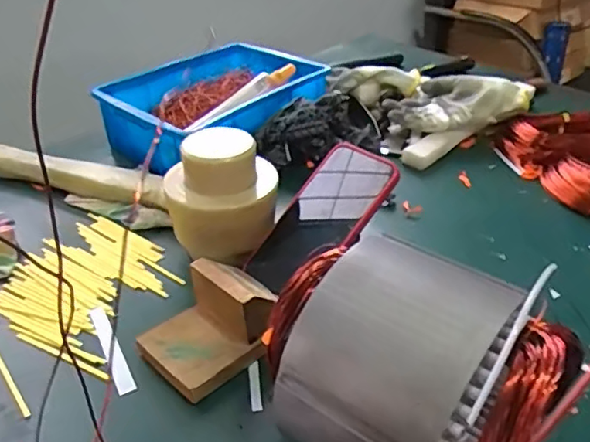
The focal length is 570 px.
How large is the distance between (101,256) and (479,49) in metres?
1.42

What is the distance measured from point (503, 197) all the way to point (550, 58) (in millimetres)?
1096

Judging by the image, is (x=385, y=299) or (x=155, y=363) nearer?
(x=385, y=299)

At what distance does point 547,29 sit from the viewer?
159.5 centimetres

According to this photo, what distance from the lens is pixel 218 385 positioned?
0.46 m

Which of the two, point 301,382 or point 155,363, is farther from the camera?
point 155,363

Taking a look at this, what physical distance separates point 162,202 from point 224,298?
22.7 centimetres

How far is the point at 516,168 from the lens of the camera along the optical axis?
751mm

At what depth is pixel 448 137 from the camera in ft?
2.55

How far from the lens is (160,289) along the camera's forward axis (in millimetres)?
557

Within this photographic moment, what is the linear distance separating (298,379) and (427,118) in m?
0.54

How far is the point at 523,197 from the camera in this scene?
700 millimetres

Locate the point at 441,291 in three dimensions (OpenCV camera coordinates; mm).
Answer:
(84, 41, 332)

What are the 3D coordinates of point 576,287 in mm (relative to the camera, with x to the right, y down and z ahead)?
(275, 65, 566)

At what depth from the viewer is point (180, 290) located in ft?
1.81

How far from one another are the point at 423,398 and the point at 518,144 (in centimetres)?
59.9

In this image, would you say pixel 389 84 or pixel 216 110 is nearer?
pixel 216 110

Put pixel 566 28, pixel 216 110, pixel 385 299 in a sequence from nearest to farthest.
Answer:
pixel 385 299, pixel 216 110, pixel 566 28

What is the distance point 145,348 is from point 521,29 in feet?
4.90

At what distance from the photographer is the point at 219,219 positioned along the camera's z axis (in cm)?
52.8

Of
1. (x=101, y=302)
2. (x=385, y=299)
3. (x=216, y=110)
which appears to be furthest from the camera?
(x=216, y=110)

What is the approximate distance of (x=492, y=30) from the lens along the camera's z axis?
5.453 ft

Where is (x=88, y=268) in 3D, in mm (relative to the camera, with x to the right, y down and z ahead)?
(-208, 48, 574)
